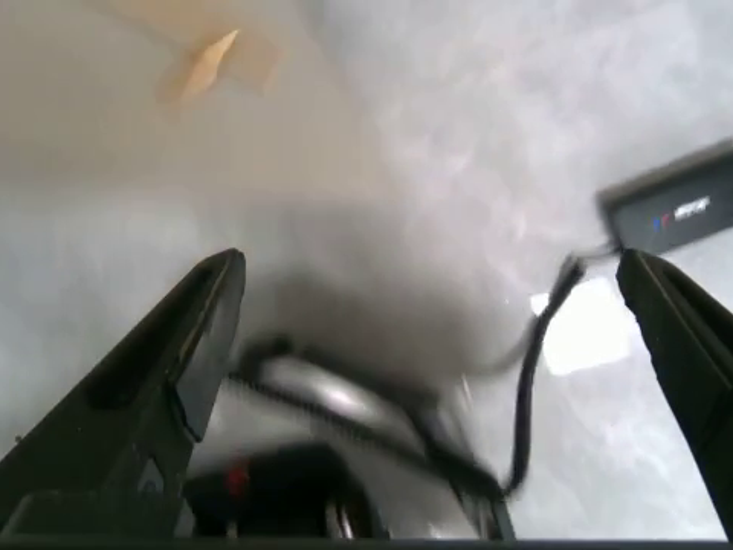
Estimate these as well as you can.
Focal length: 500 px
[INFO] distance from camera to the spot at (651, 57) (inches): 23.3
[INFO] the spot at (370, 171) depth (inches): 27.1
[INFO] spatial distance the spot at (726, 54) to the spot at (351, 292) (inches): 22.0
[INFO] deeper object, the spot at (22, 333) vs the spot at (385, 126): spot at (22, 333)
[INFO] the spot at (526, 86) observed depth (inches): 24.8
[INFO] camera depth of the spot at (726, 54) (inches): 22.6
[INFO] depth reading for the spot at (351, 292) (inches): 28.3
